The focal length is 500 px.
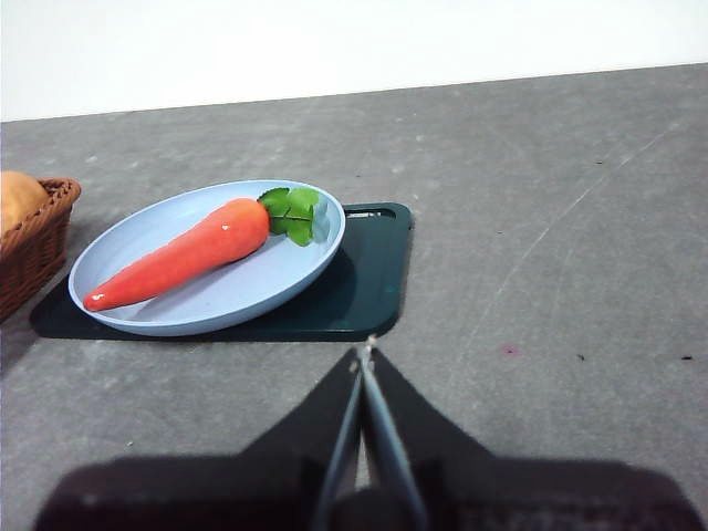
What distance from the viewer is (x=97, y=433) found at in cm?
27.6

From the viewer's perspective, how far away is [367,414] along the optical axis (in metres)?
0.113

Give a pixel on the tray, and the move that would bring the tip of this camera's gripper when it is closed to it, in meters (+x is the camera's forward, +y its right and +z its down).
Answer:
[372, 278], offset (0.227, 0.006, -0.020)

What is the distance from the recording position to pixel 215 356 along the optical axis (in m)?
0.314

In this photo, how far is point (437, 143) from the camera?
0.546m

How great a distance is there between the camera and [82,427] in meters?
0.280

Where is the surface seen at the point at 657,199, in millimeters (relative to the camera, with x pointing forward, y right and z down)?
(392, 231, -50)

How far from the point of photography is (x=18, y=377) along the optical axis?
0.320m

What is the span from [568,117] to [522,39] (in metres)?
0.178

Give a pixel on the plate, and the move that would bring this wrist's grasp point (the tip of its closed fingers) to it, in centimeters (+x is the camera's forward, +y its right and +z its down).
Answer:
(122,248), offset (27.5, -19.2, -4.2)

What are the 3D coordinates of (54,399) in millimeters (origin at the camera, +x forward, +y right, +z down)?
(300, -185, 82)

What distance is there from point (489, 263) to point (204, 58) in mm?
588

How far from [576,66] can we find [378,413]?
0.711 meters

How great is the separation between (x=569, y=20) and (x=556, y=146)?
258 mm

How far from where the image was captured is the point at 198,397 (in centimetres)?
28.8

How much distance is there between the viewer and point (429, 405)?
0.322 ft

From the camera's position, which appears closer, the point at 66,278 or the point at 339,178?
the point at 66,278

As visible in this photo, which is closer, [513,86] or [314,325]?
[314,325]

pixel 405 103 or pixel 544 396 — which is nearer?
pixel 544 396
